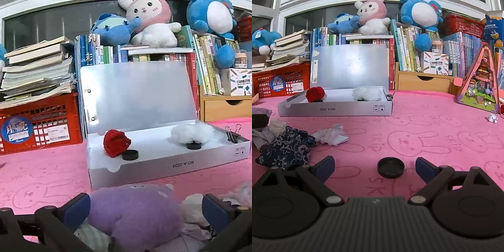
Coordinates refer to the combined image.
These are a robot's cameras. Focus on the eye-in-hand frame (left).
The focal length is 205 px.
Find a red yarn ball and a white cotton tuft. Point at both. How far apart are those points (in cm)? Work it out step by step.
Red yarn ball: at (117, 143), depth ≈ 41.0 cm
White cotton tuft: at (192, 133), depth ≈ 44.1 cm
Gap across the image ≈ 16.1 cm
Depth gap = 44.1 - 41.0 = 3.1 cm
Total distance = sqrt(gap across the image^2 + depth gap^2) = sqrt(16.1^2 + 3.1^2) = 16.4 cm
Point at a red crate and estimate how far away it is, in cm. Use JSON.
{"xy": [24, 130], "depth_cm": 49.8}
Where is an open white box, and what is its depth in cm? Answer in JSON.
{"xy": [174, 166], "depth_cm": 32.0}
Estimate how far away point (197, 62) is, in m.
0.636
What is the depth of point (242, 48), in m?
0.705
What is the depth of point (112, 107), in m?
0.522
